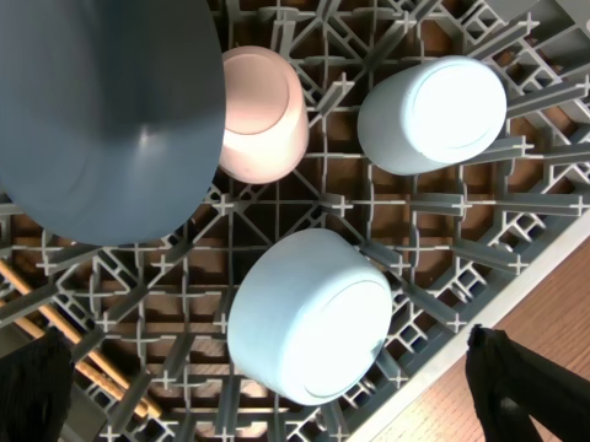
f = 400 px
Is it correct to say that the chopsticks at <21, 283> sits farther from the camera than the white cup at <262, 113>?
yes
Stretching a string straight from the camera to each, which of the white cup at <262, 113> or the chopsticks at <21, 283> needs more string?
the chopsticks
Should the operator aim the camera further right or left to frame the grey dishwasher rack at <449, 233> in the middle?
right
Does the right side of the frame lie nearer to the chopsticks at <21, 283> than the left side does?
no
